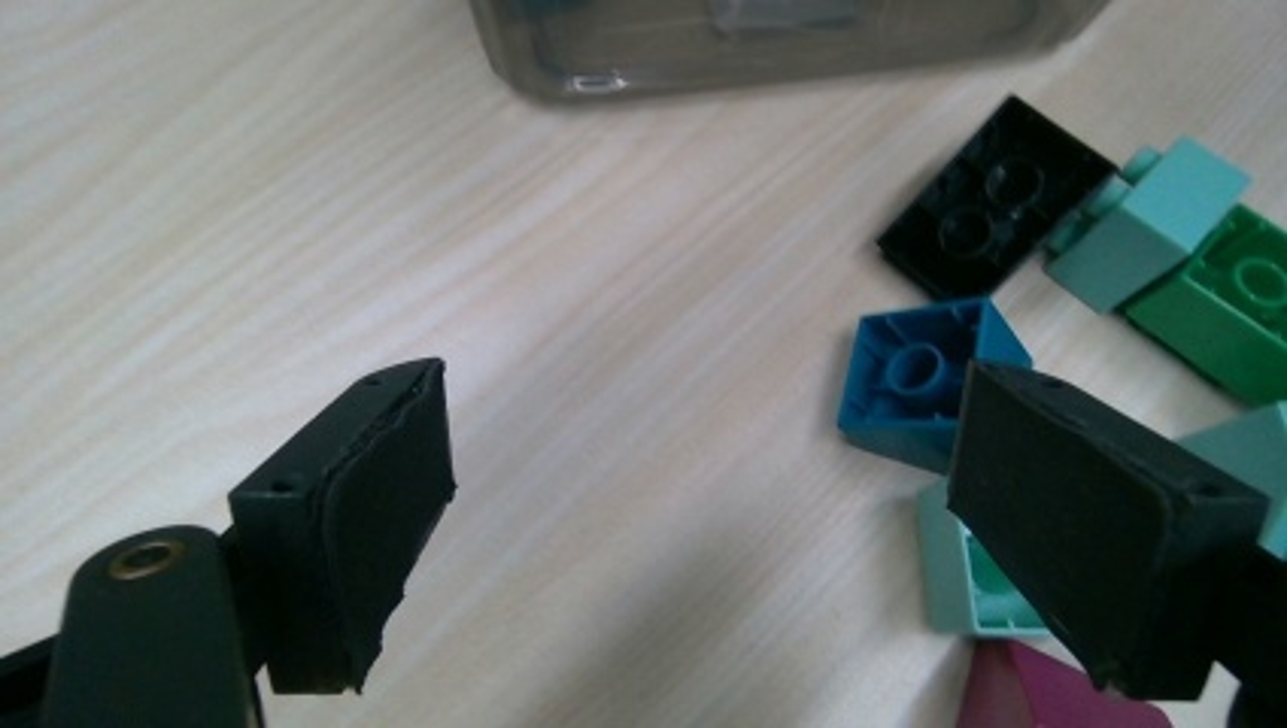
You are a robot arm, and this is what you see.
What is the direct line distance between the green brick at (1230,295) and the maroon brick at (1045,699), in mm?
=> approx 111 millimetres
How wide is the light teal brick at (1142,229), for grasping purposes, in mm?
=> That'd be about 25 millimetres.
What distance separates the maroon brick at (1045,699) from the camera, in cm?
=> It's about 12.6 centimetres away.
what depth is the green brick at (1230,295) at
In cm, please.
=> 16.1 centimetres.
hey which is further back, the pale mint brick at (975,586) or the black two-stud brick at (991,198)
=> My answer is the black two-stud brick.
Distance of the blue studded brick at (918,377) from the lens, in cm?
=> Approximately 15.5 centimetres.
